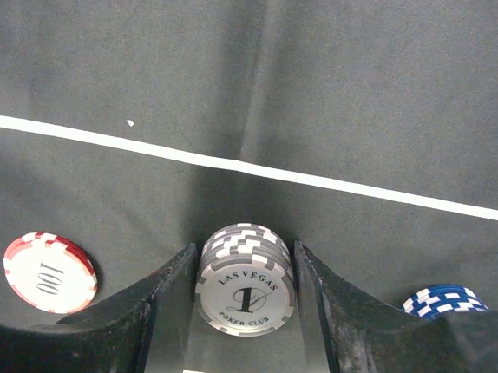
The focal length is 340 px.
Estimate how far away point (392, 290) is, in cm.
15.9
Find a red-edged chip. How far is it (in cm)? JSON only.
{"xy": [50, 272], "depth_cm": 15.1}
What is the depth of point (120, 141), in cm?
13.0
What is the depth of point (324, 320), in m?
0.09
